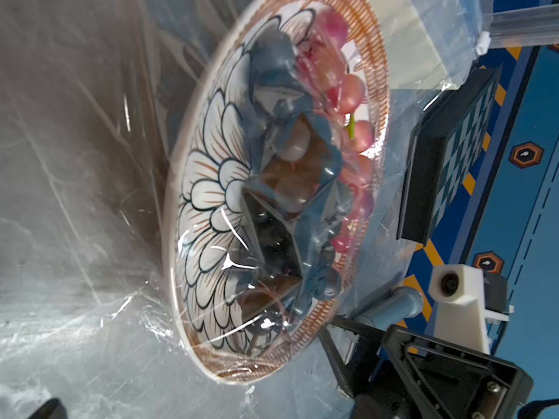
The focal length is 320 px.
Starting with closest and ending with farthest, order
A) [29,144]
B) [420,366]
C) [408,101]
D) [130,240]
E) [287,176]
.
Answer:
[29,144] < [130,240] < [287,176] < [420,366] < [408,101]

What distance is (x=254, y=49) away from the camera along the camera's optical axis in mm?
145

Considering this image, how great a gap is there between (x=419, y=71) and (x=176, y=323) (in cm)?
24.4

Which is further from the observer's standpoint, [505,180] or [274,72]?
[505,180]

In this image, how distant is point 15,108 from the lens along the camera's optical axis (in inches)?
3.49

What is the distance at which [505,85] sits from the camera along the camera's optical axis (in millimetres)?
740

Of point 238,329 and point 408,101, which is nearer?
point 238,329

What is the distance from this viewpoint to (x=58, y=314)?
110 mm

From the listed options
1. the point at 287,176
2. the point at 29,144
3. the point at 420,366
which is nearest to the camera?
the point at 29,144

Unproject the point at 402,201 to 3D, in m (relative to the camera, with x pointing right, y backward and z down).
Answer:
(0.165, -0.500, -0.007)

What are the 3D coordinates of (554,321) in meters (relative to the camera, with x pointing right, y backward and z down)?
(0.447, -0.633, 0.181)

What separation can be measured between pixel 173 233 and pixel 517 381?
240 millimetres

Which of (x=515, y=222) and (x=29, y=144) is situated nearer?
(x=29, y=144)

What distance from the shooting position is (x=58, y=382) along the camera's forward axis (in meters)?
0.115

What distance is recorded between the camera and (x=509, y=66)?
74.3 cm

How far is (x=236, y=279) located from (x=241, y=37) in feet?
0.394

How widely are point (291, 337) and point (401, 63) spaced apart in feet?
0.622

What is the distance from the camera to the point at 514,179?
700mm

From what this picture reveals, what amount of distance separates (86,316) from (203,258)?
2.45 inches

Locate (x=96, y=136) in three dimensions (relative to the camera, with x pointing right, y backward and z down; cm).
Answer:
(-7.0, -11.2, -2.6)

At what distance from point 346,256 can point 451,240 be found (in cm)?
59.8

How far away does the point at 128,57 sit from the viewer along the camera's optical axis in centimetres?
11.8

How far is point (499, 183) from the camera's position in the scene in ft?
2.323
